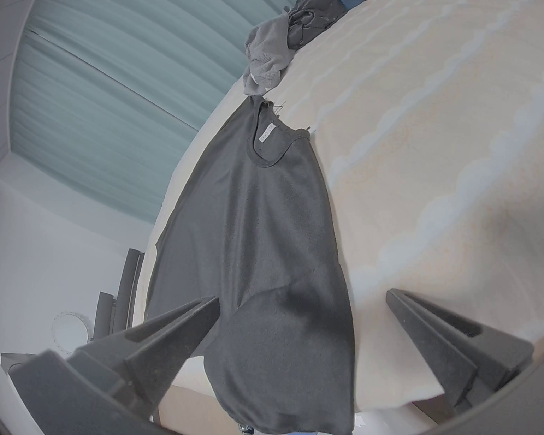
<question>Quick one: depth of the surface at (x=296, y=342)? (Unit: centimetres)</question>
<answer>10 centimetres</answer>
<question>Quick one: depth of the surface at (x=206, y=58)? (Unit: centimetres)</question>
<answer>113 centimetres</answer>
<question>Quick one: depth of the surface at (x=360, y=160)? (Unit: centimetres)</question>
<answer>12 centimetres</answer>
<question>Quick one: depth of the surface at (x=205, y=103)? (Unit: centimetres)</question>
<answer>142 centimetres</answer>
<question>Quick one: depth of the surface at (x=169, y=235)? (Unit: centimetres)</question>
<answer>53 centimetres</answer>
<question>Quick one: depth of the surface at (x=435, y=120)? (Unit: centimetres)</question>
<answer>8 centimetres</answer>
